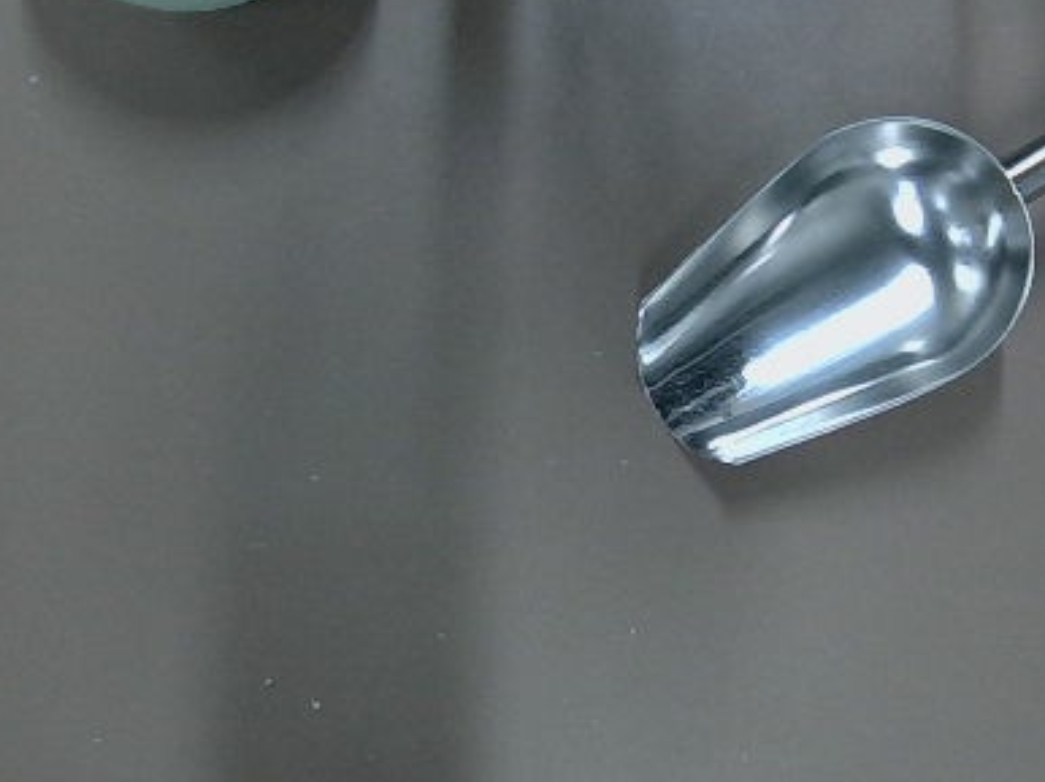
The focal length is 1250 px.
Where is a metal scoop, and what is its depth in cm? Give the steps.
Location: (873, 271)
Edges: (864, 121), (1018, 309)
Apparent span = √((1018 − 864)² + (309 − 121)²) = 243 px
Actual span ≈ 8.7 cm
Depth = focal length × actual span ÷ apparent span = 1250 × 8.7 ÷ 243 = 44.8 cm
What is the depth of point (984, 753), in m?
0.46
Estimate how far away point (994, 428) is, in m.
0.47
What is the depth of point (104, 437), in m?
0.47
